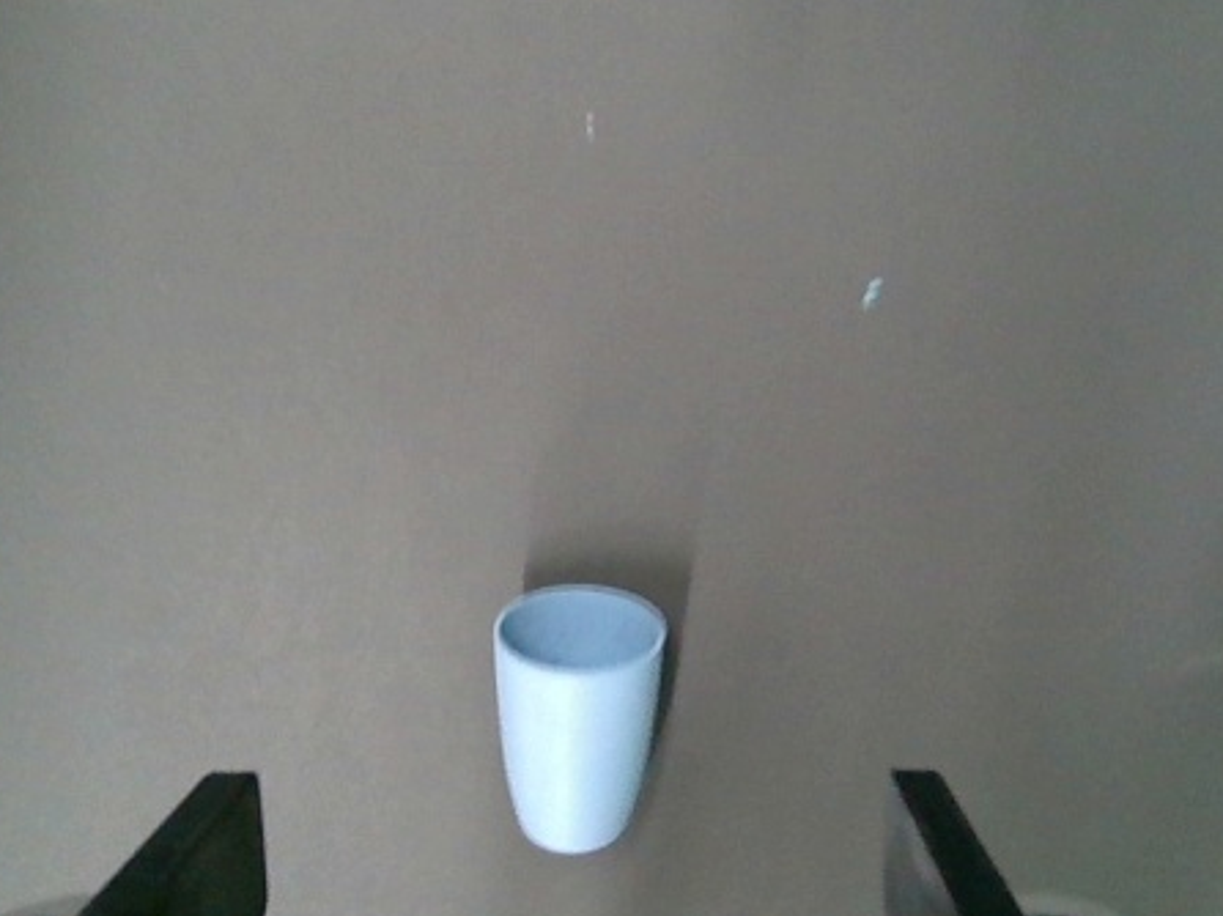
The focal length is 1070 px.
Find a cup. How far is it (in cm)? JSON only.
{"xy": [577, 648], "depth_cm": 50.7}
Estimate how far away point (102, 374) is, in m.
0.487
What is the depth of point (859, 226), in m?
0.494
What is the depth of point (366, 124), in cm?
47.1
